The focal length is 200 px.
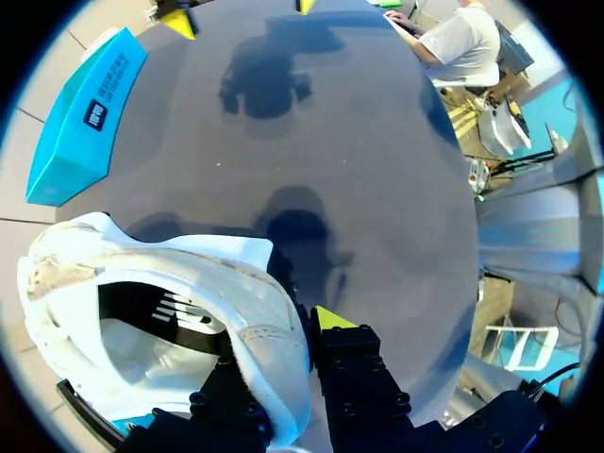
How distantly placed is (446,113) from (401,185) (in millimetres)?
211

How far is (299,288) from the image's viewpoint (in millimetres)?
233

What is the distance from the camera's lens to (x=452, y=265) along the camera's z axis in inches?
9.53

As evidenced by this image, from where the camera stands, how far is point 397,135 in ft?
0.802

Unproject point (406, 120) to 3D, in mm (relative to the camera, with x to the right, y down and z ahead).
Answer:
(166, -174, 246)

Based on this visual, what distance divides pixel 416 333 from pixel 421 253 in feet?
0.411

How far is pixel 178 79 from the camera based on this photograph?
9.29 inches

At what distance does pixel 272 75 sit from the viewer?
0.242 metres

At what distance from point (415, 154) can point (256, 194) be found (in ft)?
0.770

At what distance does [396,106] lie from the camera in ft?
0.809

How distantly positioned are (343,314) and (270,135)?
250 mm

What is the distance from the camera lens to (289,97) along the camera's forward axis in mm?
241

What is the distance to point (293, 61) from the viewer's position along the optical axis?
0.244 m

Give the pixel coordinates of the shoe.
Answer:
(160, 311)

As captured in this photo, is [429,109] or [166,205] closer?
[166,205]

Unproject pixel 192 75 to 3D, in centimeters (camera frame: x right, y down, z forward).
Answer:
(-19.4, -27.9, 23.7)
